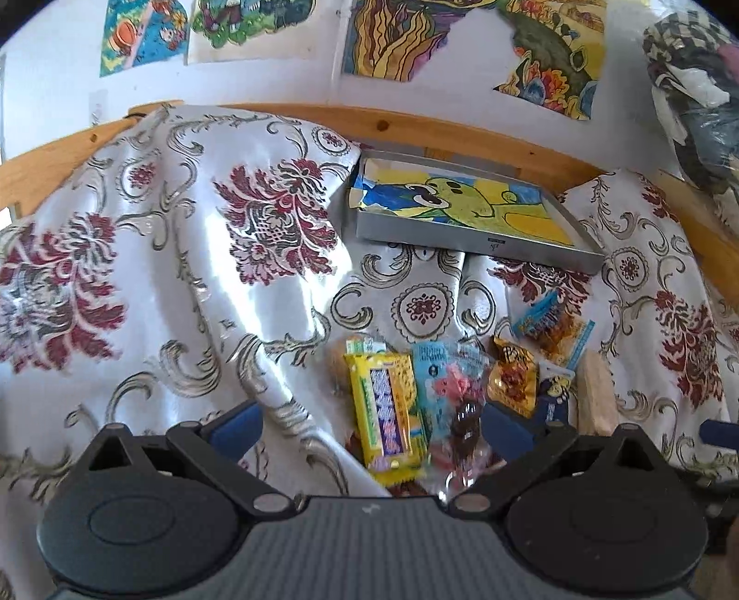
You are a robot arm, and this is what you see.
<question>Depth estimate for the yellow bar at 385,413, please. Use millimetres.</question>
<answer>About 255 mm.</answer>
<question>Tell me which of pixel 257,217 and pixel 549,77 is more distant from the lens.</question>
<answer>Pixel 549,77.</answer>
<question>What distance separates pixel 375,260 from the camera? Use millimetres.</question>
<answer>About 406 mm.</answer>
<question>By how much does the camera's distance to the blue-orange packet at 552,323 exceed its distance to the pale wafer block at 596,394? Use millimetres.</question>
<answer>About 75 mm.</answer>
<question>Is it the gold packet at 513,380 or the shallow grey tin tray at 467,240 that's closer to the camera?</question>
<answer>The gold packet.</answer>
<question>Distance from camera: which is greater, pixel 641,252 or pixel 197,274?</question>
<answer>Pixel 641,252.</answer>
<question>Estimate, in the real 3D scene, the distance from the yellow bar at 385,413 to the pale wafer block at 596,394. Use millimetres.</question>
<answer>About 209 mm.</answer>
